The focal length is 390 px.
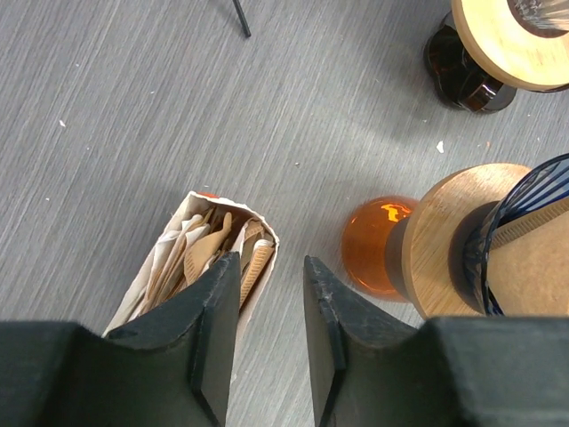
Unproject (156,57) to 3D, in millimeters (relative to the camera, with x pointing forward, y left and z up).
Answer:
(314, 106, 129)

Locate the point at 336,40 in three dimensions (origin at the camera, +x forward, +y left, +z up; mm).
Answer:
(335, -45, 150)

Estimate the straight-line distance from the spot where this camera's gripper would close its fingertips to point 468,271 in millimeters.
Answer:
102

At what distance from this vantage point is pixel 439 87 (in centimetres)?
34.7

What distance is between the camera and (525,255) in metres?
0.141

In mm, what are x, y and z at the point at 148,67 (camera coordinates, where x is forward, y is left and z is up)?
(313, 112, 120)

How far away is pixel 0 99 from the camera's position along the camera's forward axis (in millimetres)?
298

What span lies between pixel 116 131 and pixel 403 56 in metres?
0.255

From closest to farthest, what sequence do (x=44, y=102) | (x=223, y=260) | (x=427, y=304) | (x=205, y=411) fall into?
(x=205, y=411)
(x=223, y=260)
(x=427, y=304)
(x=44, y=102)

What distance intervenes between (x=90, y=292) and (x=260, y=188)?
0.162m

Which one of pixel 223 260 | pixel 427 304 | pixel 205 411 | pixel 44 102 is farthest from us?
pixel 44 102

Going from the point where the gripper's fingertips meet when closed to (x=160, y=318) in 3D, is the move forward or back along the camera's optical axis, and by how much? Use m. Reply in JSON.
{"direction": "back", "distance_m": 0.066}

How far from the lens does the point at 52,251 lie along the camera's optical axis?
30.2 cm

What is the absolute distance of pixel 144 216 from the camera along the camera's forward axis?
0.312 m

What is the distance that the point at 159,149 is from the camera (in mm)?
314

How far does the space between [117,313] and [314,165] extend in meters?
0.203

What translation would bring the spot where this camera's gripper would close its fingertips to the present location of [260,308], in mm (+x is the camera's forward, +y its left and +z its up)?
(174, 15, -61)

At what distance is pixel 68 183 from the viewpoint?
0.304m

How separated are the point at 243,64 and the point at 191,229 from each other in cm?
19.4

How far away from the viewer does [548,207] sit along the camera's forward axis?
0.471 feet

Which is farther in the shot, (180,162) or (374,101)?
(374,101)

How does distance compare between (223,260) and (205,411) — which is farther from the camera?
(223,260)

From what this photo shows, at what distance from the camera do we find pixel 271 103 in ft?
1.072

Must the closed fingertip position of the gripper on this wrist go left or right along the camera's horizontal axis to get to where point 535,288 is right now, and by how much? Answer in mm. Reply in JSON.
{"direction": "right", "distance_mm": 89}

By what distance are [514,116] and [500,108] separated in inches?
0.96

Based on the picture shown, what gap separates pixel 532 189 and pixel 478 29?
0.153 m

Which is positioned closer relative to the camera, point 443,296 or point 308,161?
point 443,296
